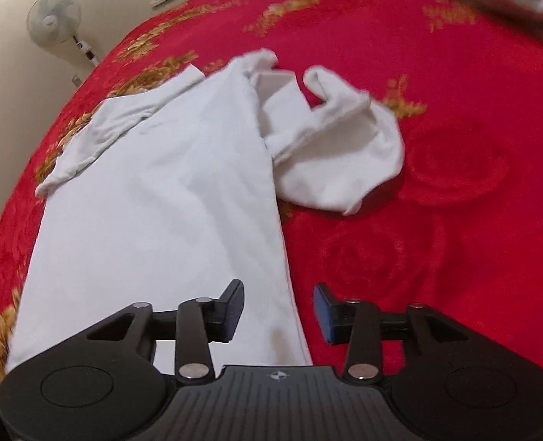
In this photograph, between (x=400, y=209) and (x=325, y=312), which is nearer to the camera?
(x=325, y=312)

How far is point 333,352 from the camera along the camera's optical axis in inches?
7.45

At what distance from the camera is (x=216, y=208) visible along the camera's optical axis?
270mm

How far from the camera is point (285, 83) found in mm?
350

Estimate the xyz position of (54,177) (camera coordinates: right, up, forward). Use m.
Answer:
(-0.418, 0.082, 0.435)

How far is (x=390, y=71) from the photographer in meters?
0.34

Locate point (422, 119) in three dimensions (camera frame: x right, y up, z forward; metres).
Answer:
(0.166, 0.112, 0.273)

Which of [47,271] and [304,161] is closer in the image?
[304,161]

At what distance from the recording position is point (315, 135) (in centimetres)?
25.0

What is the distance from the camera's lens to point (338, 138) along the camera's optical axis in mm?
254

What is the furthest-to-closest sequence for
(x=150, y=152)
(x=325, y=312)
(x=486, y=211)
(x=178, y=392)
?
(x=150, y=152), (x=486, y=211), (x=325, y=312), (x=178, y=392)

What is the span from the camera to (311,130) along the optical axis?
24.8cm

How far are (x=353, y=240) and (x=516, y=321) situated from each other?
15.8cm

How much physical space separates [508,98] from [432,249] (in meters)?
0.26

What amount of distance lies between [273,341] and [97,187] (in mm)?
357

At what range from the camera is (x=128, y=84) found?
0.61m

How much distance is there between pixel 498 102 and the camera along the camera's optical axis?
0.834 feet

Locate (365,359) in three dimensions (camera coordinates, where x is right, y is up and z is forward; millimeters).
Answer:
(22, -34, 61)

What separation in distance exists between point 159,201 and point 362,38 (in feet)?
1.36

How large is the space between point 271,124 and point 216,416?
29.8 centimetres

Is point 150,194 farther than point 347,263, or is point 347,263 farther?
point 150,194

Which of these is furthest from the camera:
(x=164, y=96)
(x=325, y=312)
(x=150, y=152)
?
(x=164, y=96)

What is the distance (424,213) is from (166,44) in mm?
832
